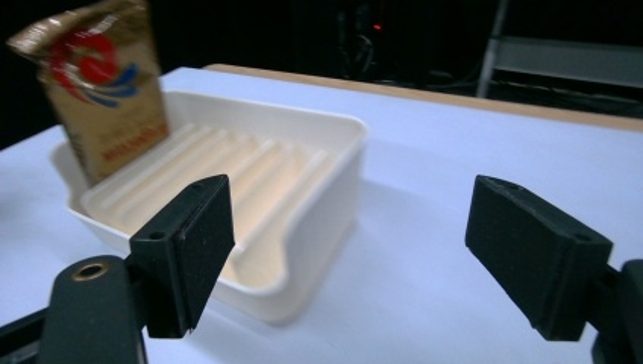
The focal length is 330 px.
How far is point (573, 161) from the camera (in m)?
0.330
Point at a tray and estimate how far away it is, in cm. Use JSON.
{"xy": [319, 188], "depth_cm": 18.9}
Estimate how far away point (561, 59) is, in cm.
137.4
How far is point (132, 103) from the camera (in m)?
0.265
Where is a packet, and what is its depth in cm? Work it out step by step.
Pixel: (106, 91)
Edge pixels: (54, 109), (155, 51)
Size in the image = √((155 − 54)² + (109 − 51)²) = 116 px
Actual size ≈ 8.5 cm
Distance = focal length × actual size / size in the image = 330 × 8.5 / 116 = 24.2 cm
